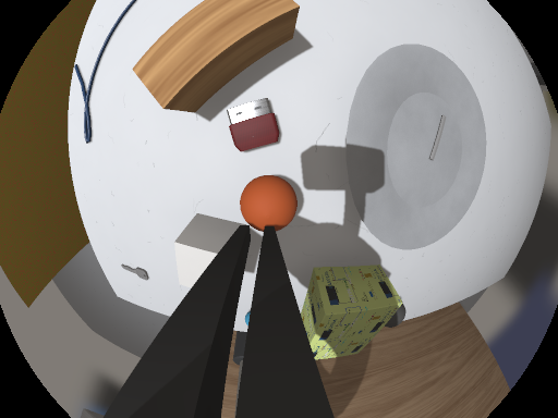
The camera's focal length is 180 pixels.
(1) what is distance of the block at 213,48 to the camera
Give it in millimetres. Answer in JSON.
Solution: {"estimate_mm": 64}
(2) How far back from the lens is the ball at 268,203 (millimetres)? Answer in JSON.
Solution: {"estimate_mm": 107}
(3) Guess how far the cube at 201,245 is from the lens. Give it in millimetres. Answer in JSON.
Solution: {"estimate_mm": 116}
